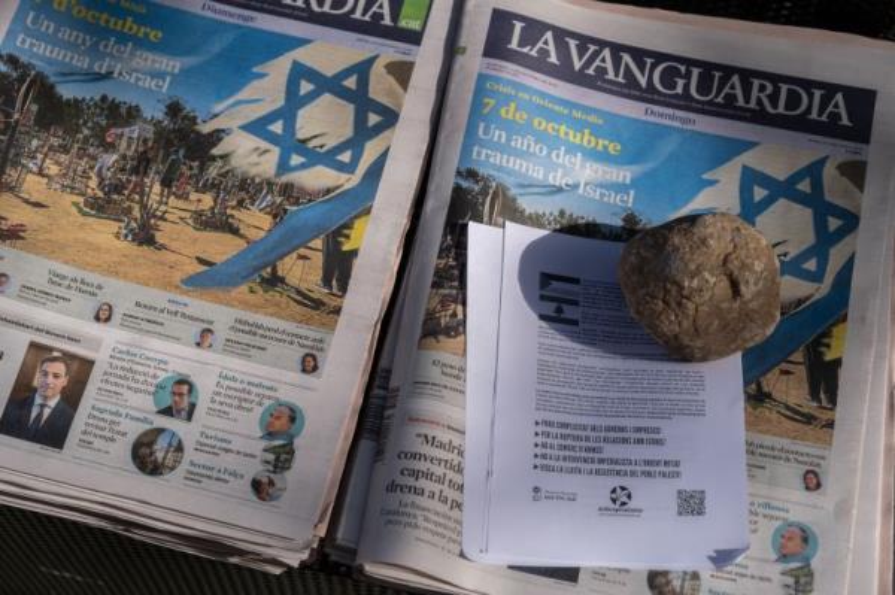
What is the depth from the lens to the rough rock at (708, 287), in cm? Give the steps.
Edge pixels: (619, 287), (780, 287)
Physical span across the view ≈ 13.2 cm
Span in pixels = 780 - 619 = 161 px
Focal length ≈ 710 px
Distance from the camera = focal length · physical span / span in pixels = 710 · 13.2 / 161 = 58.2 cm
